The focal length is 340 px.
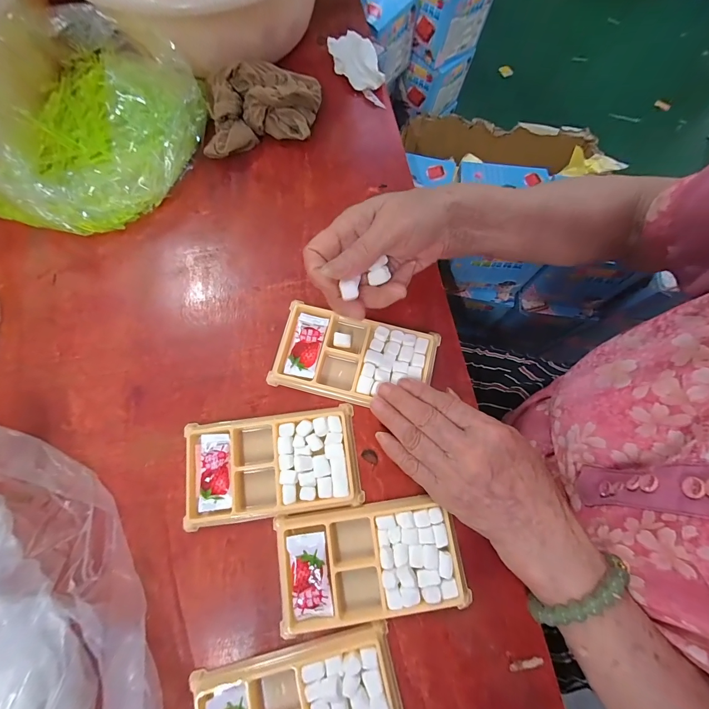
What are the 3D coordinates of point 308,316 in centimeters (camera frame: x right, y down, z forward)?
(-4.1, -3.4, 30.7)

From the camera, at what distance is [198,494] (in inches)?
10.47

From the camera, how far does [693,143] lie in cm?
130.9

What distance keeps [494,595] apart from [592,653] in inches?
2.42

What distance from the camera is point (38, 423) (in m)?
0.285

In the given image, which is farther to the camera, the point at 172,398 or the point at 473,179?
the point at 473,179

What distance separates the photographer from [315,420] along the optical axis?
28.1 cm

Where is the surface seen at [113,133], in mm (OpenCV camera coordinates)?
(-237, -217, 337)

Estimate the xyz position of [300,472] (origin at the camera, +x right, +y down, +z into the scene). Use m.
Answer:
(-0.043, 0.093, 0.269)

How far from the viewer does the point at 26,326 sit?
1.029 ft

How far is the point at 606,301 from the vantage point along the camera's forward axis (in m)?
0.612

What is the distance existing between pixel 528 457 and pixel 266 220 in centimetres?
31.7

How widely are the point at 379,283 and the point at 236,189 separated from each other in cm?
20.5

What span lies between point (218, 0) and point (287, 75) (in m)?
0.076

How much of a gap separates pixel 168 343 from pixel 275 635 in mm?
248

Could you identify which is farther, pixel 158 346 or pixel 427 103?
pixel 427 103

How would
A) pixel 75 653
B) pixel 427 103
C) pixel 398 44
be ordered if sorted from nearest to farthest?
pixel 75 653
pixel 398 44
pixel 427 103

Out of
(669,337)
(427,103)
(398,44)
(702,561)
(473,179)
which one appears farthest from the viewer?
(427,103)

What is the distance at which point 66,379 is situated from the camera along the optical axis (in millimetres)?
298

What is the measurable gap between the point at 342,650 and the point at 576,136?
116.2cm

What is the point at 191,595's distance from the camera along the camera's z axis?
0.254m

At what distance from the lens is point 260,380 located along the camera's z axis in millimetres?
302

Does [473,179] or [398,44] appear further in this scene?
[398,44]
